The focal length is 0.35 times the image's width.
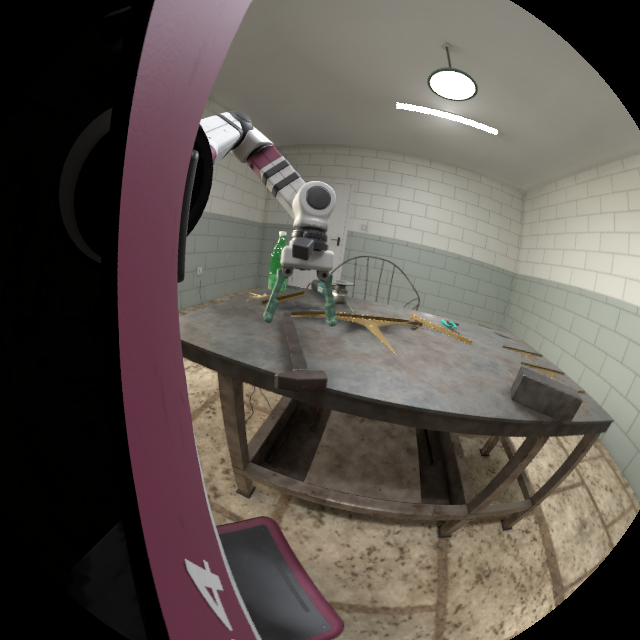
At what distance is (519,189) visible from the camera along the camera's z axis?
7.412ft

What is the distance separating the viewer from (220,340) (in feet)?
1.569

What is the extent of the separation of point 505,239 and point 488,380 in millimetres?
3785

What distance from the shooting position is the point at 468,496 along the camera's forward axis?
481 millimetres

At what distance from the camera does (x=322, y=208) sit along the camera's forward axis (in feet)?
1.110

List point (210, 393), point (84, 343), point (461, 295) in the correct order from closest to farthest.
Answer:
point (84, 343)
point (210, 393)
point (461, 295)

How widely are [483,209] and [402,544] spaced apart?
414.2 cm

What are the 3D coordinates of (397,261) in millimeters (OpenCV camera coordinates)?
(1223, -923, 3316)

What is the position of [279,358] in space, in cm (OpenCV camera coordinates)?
(-8.2, 7.8, 44.7)

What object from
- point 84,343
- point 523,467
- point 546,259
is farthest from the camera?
point 546,259

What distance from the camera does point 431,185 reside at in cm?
281.0

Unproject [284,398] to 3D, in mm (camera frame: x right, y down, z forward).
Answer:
(-160, 354, 961)

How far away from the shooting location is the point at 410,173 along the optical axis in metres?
2.843

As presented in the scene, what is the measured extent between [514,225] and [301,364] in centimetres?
430.4

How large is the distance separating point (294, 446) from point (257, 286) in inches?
141.90

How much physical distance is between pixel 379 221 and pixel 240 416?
3.438 metres

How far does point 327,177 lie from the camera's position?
320.2 centimetres

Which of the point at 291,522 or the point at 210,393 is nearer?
the point at 291,522

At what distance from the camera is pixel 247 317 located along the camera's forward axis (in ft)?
2.123

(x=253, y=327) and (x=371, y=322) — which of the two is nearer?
(x=253, y=327)

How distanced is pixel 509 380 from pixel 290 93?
3.048m

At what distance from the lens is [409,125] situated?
6.217 feet

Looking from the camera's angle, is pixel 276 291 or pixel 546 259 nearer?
pixel 276 291
